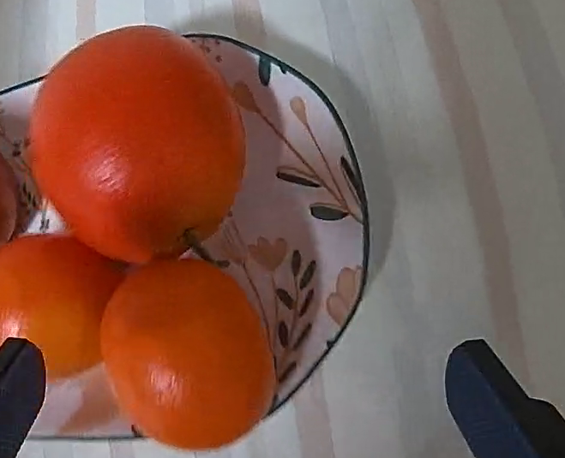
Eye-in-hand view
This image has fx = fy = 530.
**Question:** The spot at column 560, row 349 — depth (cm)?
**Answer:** 18.6

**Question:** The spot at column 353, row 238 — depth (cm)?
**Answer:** 18.1

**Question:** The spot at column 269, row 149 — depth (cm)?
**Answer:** 20.6

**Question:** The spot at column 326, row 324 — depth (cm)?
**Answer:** 17.9

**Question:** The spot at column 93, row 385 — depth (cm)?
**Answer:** 20.4

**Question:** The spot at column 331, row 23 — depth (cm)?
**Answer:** 22.2

